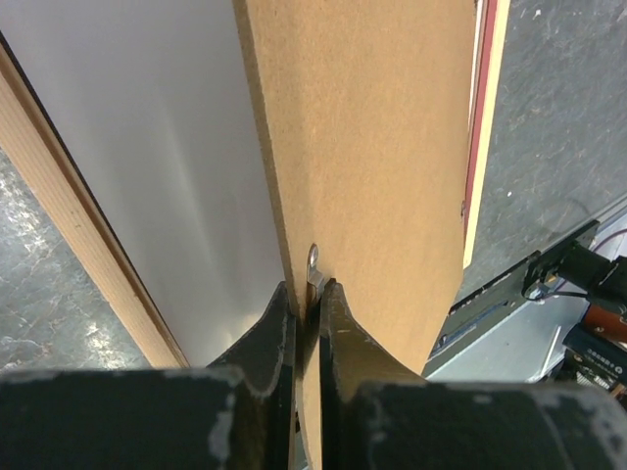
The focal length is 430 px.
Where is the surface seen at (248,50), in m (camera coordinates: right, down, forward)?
(-0.013, -0.037, 0.085)

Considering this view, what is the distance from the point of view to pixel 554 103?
466 mm

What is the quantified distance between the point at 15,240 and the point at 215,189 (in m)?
0.108

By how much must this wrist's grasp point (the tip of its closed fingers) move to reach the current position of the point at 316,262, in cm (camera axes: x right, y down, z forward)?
(0.3, -1.1, -2.0)

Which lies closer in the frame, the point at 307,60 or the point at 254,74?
the point at 254,74

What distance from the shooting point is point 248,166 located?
0.892 feet

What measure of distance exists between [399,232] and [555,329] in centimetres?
93.0

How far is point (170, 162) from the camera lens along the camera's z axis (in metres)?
0.241

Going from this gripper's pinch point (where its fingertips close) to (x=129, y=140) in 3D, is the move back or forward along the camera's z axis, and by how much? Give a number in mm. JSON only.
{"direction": "forward", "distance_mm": 73}

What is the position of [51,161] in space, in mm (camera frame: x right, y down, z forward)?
(-126, -36, 203)

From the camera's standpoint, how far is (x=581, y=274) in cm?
68.3

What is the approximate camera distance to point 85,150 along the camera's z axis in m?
0.212

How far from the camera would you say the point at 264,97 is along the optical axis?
0.089 metres

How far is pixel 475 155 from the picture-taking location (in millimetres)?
391

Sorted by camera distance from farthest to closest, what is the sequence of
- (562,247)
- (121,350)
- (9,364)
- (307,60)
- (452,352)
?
(562,247), (452,352), (121,350), (9,364), (307,60)

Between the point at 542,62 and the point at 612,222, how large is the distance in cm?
55.7

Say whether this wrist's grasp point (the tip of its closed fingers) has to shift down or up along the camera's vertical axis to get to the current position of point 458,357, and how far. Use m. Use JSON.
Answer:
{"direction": "down", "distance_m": 0.175}

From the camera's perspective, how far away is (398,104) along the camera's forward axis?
178 mm

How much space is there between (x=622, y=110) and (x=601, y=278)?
25.5 cm

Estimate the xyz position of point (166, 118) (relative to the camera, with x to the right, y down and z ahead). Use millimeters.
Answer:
(-79, -62, 227)

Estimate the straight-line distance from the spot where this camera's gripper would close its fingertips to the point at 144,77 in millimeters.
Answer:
142

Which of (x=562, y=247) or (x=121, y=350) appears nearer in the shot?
(x=121, y=350)

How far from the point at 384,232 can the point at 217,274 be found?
0.152 meters

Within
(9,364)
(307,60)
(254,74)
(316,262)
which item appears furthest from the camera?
(9,364)

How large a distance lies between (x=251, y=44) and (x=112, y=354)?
0.858 ft

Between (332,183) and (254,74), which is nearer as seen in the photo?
(254,74)

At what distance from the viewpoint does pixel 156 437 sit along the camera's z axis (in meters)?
0.030
